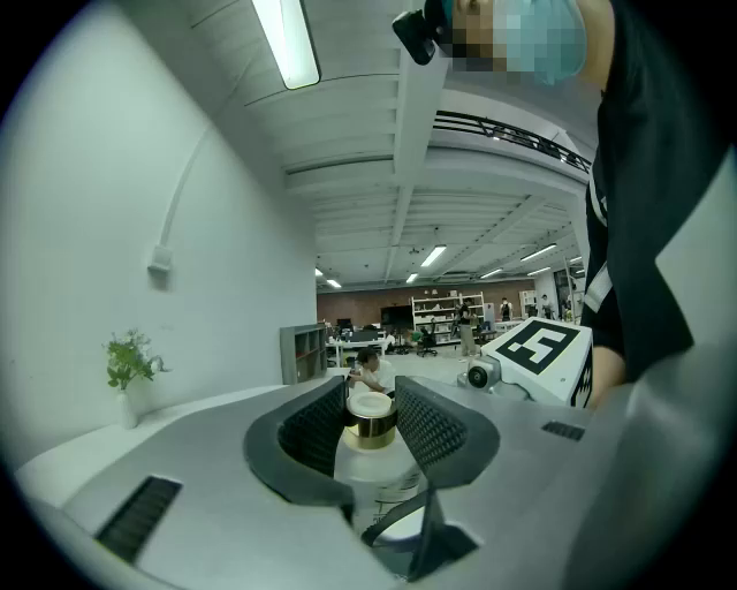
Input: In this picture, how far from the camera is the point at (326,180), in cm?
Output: It's about 163.2cm away.
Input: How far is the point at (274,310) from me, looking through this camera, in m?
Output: Around 1.427m.
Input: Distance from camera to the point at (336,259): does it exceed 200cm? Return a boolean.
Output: True
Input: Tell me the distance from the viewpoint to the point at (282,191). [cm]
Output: I'd estimate 158.6cm.
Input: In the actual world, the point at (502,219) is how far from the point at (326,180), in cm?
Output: Straight line: 335.5cm.
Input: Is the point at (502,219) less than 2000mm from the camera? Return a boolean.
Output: False
